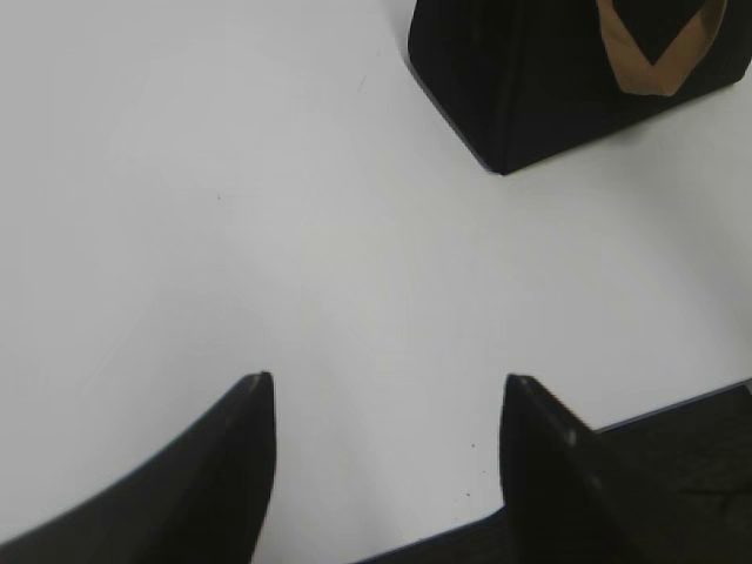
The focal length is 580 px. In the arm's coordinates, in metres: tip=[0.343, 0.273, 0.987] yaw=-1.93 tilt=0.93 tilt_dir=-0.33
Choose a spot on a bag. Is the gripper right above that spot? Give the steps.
Bag: at (534, 79)
Going straight down, the gripper lands at: (394, 550)
Error right in the image ≈ 0.091 m
Error up in the image ≈ 0.263 m
Image right, in the arm's axes = (cos(yaw), sin(yaw)) = (cos(-1.93), sin(-1.93)) = (-0.352, -0.936)
Image up, in the arm's axes = (-sin(yaw), cos(yaw)) = (0.936, -0.352)
Move = error right · image right + error up · image up = 0.091 · (-0.352, -0.936) + 0.263 · (0.936, -0.352) = (0.214, -0.178) m
Goal = tip + move = (0.343, 0.273) + (0.214, -0.178) = (0.557, 0.095) m
Length of the move = √(0.214² + (-0.178)²) = 0.278 m
Lined up (within 0.02 m)? 0.278 ≥ 0.02, so no
